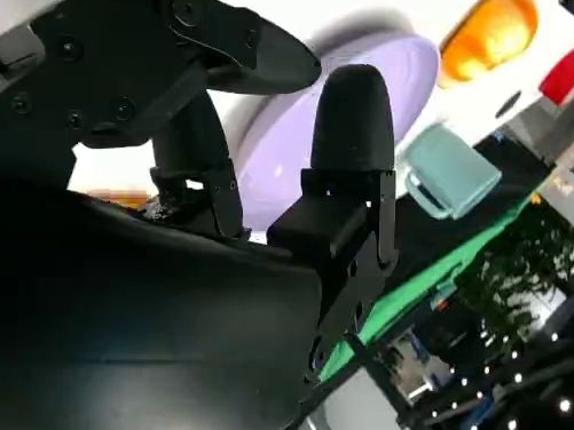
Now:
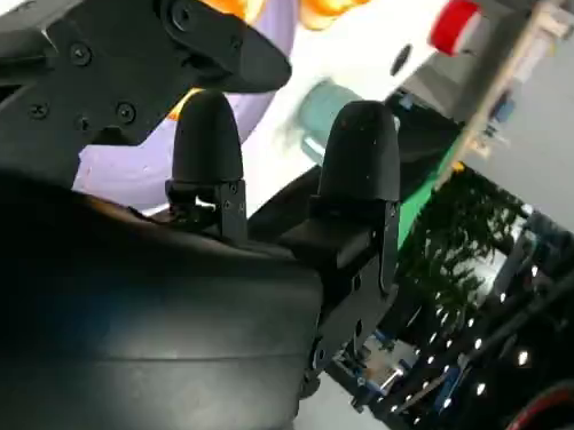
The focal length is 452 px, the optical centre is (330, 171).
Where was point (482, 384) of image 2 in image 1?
[514, 422]
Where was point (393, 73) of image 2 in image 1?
[498, 116]
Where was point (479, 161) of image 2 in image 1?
[558, 197]
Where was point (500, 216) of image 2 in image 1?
[568, 255]
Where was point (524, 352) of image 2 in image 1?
[566, 401]
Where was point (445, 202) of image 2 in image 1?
[512, 229]
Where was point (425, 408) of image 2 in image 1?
[448, 429]
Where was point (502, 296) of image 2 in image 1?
[553, 336]
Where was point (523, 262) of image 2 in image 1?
out of view
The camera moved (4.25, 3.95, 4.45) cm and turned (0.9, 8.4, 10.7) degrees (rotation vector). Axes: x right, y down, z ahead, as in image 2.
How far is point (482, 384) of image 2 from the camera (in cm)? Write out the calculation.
In image 1: (514, 422)
Lens distortion: small
Corrected for the turn = (514, 422) rotated by (-0.9, -8.4, -10.7) degrees = (483, 387)
Disparity in y = 387 - 384 = 3 px, too small to triangulate
Depth by eye ≈ 418.1 cm
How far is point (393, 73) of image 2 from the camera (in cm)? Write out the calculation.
In image 1: (498, 116)
Lens distortion: small
Corrected for the turn = (498, 116) rotated by (-0.9, -8.4, -10.7) degrees = (414, 102)
Disparity in y = 102 - 73 = 29 px
Pixels from centre = 102 - 171 = -69 px
Depth = (focal length * move down - pixels from centre * move ahead) / disparity = (452 * 3.95 - (-69) * 4.45) / 29 = (1785.4 - (-307.05)) / 29 = 2092.45 / 29 = 72.2 cm
